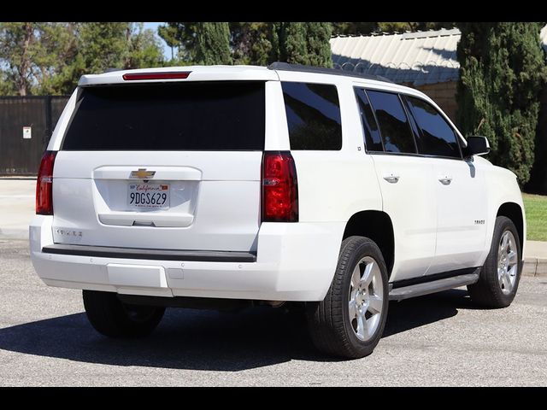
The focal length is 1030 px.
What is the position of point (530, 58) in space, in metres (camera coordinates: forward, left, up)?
(22.27, -5.58, 3.18)

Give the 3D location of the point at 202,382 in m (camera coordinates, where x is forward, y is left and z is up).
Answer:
(6.31, 0.44, -1.09)

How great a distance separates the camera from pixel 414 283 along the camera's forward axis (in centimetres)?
810

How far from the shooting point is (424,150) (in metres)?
8.15

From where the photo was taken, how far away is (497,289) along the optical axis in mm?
9148

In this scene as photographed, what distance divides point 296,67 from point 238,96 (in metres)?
0.50

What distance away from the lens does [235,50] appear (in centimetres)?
5494

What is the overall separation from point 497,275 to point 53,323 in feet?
12.8

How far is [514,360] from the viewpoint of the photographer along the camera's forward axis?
698 centimetres

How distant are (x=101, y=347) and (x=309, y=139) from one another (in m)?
2.27

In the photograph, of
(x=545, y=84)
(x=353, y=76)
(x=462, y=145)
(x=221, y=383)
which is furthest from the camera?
(x=545, y=84)

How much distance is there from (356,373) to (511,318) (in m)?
2.73

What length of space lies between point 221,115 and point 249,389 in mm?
1781

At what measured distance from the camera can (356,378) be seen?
6410 millimetres

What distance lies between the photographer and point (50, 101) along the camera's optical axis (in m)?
27.5

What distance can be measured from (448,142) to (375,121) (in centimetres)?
135

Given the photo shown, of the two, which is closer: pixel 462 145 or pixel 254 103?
pixel 254 103

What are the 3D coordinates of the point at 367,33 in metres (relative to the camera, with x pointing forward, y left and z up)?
(48.12, -4.39, 8.05)

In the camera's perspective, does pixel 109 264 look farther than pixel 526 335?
No

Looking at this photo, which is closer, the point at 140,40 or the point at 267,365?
the point at 267,365

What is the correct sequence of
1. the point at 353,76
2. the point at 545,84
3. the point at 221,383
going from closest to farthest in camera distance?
the point at 221,383 → the point at 353,76 → the point at 545,84

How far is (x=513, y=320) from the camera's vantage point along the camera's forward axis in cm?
870

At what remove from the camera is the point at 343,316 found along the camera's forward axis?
675cm
